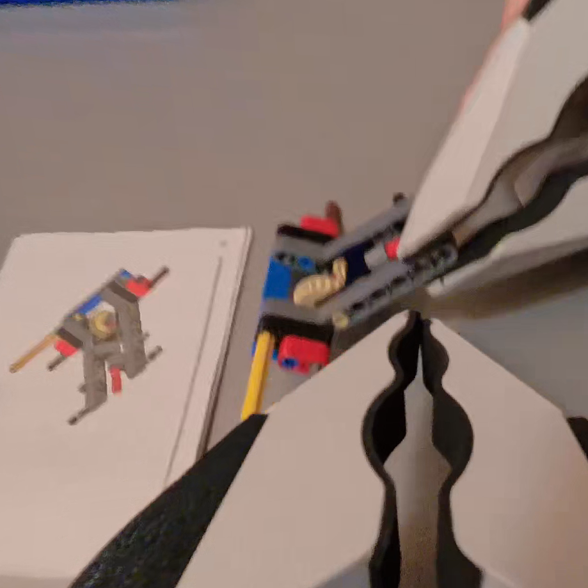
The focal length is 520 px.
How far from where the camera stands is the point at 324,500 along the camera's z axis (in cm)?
7.7

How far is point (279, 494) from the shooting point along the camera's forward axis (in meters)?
0.08

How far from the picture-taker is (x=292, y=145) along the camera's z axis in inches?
9.81

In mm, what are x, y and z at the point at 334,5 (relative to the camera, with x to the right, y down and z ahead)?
(27, -144, 294)

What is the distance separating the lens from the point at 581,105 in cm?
21.0

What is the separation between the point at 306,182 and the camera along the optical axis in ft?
0.77

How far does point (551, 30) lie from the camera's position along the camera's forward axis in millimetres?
124

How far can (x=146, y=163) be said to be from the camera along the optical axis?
0.27m

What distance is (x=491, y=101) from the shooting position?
5.16 inches

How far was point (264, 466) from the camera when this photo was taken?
8.6cm
